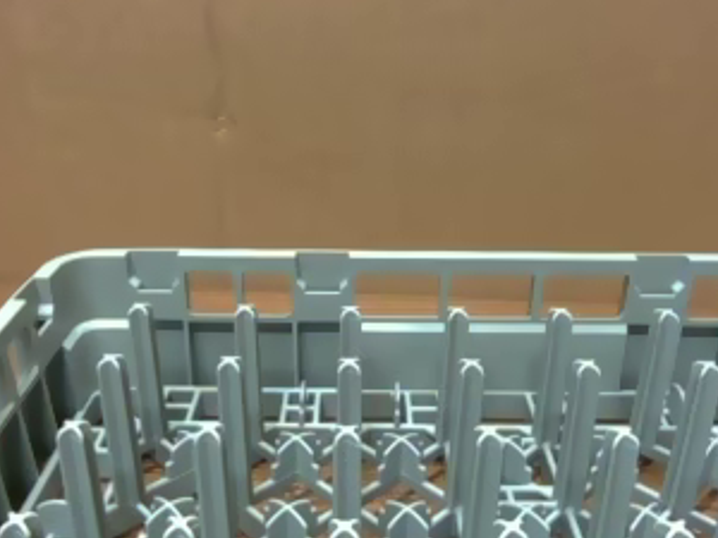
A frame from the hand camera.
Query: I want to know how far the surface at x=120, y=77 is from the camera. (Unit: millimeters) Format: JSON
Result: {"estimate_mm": 581}
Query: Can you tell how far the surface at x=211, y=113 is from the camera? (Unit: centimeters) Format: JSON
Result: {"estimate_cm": 58.8}
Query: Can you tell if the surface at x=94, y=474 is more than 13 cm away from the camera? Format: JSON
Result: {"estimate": true}
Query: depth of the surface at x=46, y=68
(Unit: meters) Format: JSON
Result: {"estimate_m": 0.581}
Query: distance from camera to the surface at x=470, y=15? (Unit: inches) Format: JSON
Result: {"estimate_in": 21.7}
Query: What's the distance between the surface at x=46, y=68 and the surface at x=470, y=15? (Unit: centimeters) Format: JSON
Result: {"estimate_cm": 31.2}
